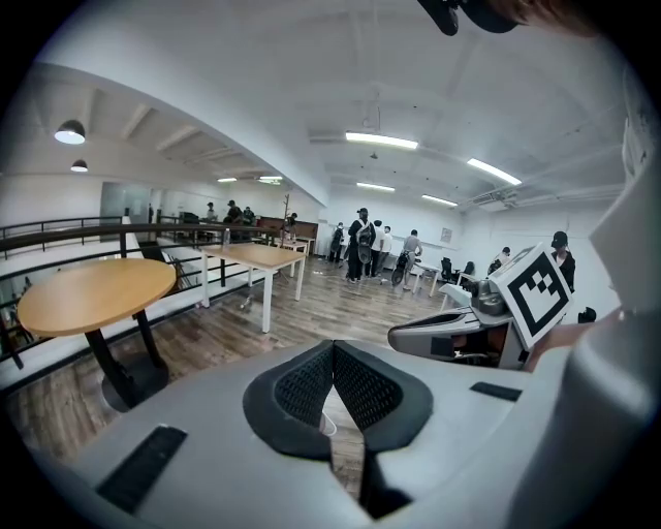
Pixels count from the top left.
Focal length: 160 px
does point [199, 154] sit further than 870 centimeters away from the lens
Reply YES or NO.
NO

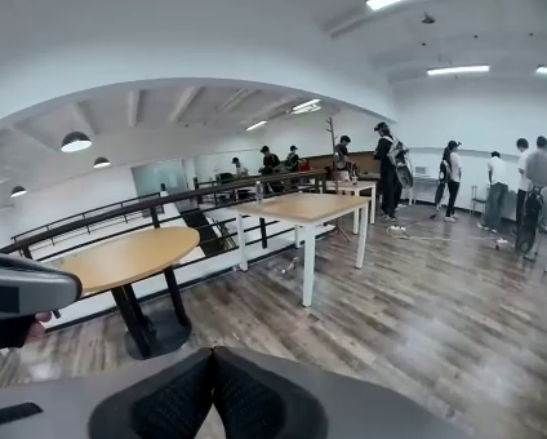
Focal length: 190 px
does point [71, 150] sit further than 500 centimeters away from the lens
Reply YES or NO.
NO

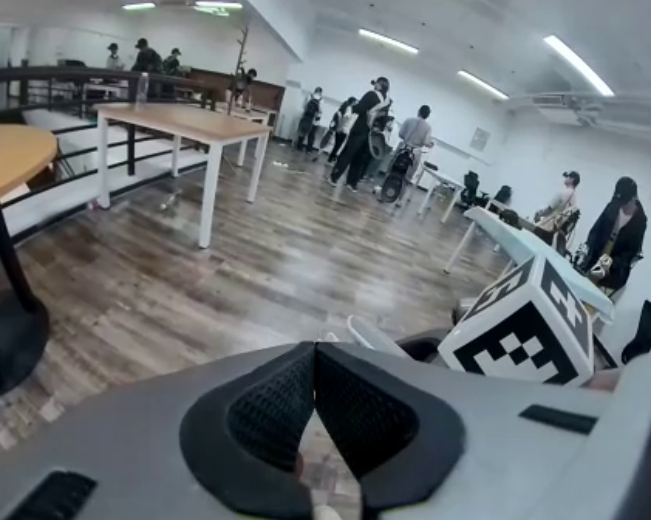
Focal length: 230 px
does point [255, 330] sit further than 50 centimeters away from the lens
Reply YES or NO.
YES

